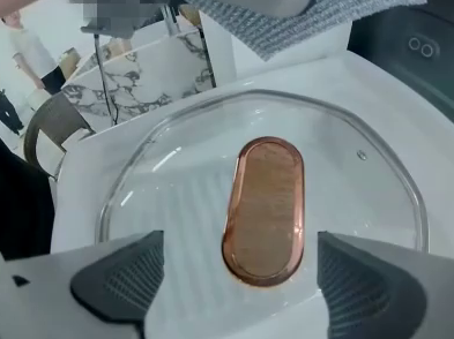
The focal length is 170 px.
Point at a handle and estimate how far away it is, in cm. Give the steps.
Position in the image: (263, 209)
Endpoints: (228, 212), (304, 212)
Span in the image = 304 - 228 = 76 px
Actual span ~ 3.6 cm
Distance = focal length * actual span / span in the image = 170 * 3.6 / 76 = 8.1 cm
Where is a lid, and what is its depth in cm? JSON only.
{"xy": [371, 195], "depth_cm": 15.7}
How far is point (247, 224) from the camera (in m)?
0.07
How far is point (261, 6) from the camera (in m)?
0.07
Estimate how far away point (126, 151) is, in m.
0.19
